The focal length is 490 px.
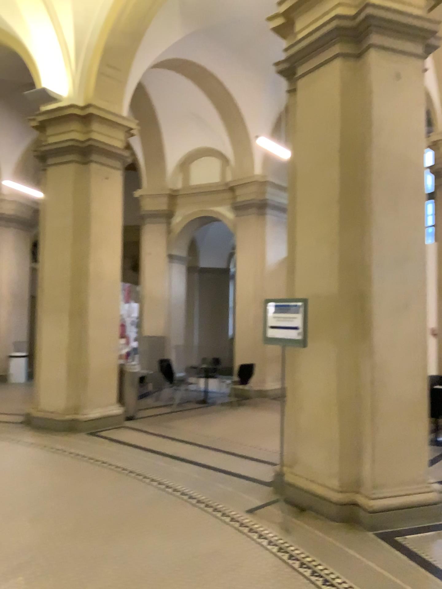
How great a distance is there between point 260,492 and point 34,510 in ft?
6.41

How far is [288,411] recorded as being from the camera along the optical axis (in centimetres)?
473

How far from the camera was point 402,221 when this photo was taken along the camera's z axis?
4.21 metres

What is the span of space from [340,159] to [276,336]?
163 centimetres

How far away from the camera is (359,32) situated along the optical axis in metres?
4.25

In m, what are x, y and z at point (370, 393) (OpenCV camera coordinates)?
(1.22, 0.82, 4.04)

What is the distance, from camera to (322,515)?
13.3ft

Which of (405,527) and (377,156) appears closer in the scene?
(405,527)

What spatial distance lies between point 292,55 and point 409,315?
8.75 feet

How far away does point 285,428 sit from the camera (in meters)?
4.73

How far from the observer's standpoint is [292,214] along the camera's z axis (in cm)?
477

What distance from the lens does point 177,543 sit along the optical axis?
3.56 meters

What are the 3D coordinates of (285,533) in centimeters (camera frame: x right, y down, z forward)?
(48, 182, 373)

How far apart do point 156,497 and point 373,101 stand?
3900 millimetres

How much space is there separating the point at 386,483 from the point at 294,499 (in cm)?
82

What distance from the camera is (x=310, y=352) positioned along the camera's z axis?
4.47m

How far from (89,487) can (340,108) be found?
409 centimetres

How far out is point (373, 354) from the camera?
13.3 feet

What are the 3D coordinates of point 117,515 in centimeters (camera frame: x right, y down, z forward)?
(-84, 180, 399)
